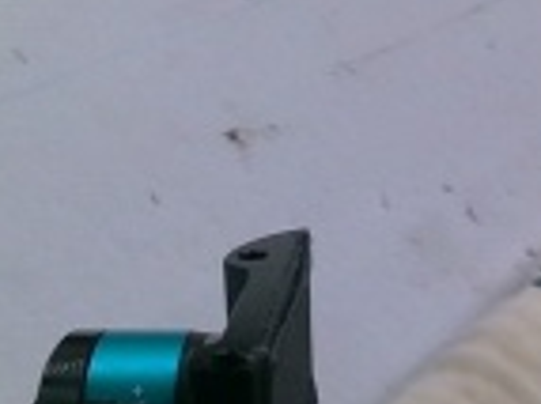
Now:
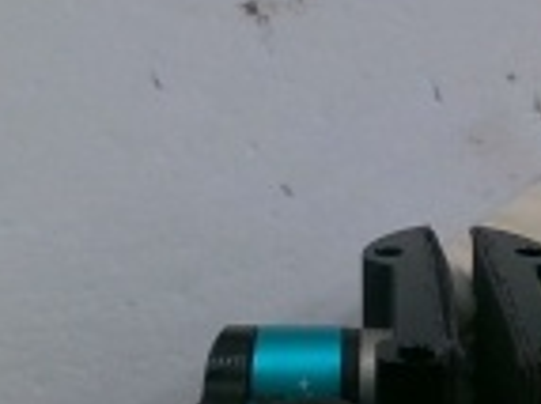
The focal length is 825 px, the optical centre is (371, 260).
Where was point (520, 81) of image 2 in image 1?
[455, 191]
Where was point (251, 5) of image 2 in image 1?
[232, 133]
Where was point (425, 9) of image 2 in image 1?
[377, 133]
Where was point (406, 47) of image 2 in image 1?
[361, 165]
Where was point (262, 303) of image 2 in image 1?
hidden
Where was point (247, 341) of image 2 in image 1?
on the gripper
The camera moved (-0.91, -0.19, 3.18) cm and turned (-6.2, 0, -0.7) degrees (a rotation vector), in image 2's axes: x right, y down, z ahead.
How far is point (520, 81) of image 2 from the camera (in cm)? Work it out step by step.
Same point in image 1: (455, 191)
Lens distortion: small
Corrected for the turn = (455, 191) rotated by (6.2, 0, 0.7) degrees = (458, 101)
Parallax in x = 458 − 520 = -62 px
Pixels from centre = 458 − 371 = 87 px
Depth = (focal length × move right − pixels from centre × move ahead) ÷ parallax = (825 × (-0.91) − 87 × 3.18) ÷ (-62) = (-750.75 − 276.66) ÷ (-62) = -1027.41 ÷ (-62) = 16.6 cm
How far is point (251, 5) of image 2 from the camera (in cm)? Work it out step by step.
Same point in image 1: (232, 133)
Lens distortion: small
Corrected for the turn = (232, 133) rotated by (6.2, 0, 0.7) degrees = (231, 38)
Parallax in y = 38 − 5 = 33 px
Pixels from centre = 38 − 260 = -222 px
Depth = (focal length × move down − pixels from centre × move ahead) ÷ parallax = (825 × (-0.19) − (-222) × 3.18) ÷ 33 = (-156.75 − (-705.96)) ÷ 33 = 549.21 ÷ 33 = 16.6 cm
